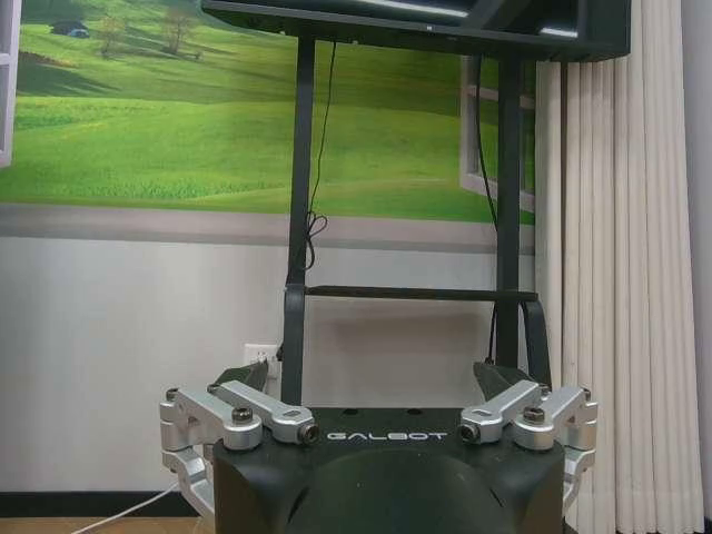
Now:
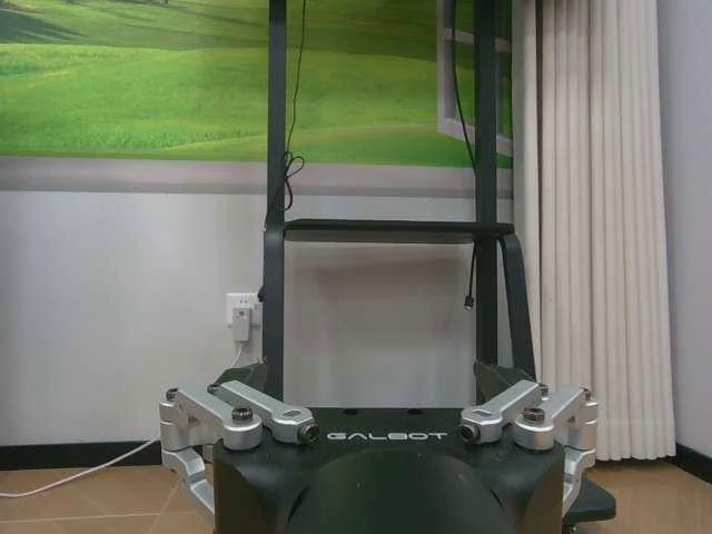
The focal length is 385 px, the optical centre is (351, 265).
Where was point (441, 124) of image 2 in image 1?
[463, 178]
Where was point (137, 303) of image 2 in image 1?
[156, 352]
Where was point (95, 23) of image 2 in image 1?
[128, 78]
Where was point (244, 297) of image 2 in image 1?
[262, 349]
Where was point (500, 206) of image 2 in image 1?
[521, 262]
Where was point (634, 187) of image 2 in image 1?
[659, 250]
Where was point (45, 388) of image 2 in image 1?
[61, 435]
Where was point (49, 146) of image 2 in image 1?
[78, 195]
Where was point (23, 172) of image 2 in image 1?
[52, 220]
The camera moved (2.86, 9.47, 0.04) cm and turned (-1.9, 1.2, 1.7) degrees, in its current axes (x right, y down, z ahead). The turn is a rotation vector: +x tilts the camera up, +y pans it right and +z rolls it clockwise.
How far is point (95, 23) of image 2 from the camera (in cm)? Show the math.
Match in image 1: (128, 78)
Lens distortion: small
With the camera's turn undone = (128, 78) rotated by (1.9, -1.2, -1.7) degrees = (107, 67)
Parallax in y = 67 - 23 = 44 px
Pixels from centre = 67 - 265 = -198 px
Depth = (focal length * move down - pixels from centre * move ahead) / parallax = (385 * 9.47 - (-198) * 0.04) / 44 = (3645.95 - (-7.92)) / 44 = 3653.87 / 44 = 83.0 cm
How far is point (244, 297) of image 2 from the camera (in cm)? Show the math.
Match in image 1: (262, 349)
Lens distortion: small
With the camera's turn undone = (262, 349) rotated by (1.9, -1.2, -1.7) degrees = (256, 339)
Parallax in y = 339 - 297 = 42 px
Pixels from centre = 339 - 265 = 74 px
Depth = (focal length * move down - pixels from centre * move ahead) / parallax = (385 * 9.47 - 74 * 0.04) / 42 = (3645.95 - 2.96) / 42 = 3642.99 / 42 = 86.7 cm
